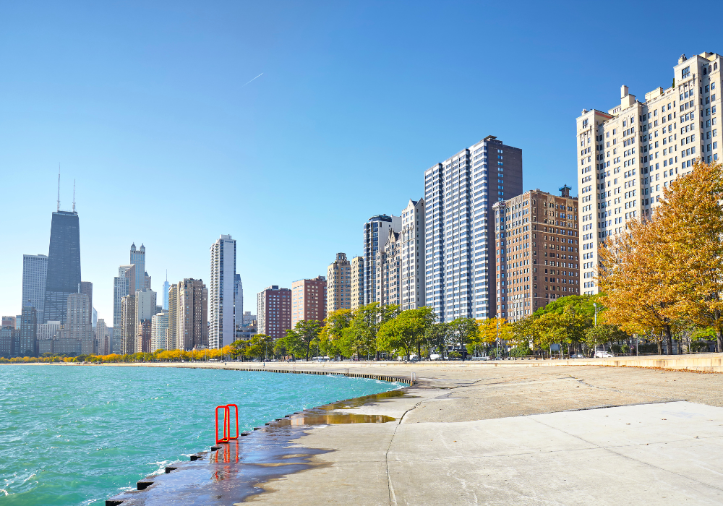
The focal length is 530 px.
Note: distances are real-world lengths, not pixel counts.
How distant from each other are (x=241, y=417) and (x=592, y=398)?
1021 inches

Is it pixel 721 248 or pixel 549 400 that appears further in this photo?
pixel 721 248

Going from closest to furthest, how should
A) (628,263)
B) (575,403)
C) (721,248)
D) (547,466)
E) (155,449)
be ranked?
1. (547,466)
2. (575,403)
3. (155,449)
4. (721,248)
5. (628,263)

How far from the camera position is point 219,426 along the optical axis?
34.7 metres

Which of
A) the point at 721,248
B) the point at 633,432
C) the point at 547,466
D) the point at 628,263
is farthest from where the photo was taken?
the point at 628,263

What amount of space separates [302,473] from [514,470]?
204 inches

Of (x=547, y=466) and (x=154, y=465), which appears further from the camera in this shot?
(x=154, y=465)

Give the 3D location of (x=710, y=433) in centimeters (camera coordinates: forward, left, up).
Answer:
(1417, -941, -486)

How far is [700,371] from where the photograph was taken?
34.7 metres

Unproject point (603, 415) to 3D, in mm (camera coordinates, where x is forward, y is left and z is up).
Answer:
(19219, -8844, -5936)

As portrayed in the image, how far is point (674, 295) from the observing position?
4197 cm

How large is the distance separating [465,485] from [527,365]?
69.4m

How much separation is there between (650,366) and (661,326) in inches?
363

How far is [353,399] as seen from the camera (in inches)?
1439

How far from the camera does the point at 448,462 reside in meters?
13.6

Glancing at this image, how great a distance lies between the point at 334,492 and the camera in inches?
440

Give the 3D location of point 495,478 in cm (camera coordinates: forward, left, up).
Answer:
(1162, -296, -498)

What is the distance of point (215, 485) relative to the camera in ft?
42.0

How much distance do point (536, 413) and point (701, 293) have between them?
27.1 meters

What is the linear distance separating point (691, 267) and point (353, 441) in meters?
35.6

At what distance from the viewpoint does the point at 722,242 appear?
1647 inches

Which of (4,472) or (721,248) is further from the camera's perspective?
(721,248)

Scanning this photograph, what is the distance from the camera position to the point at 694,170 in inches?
1793
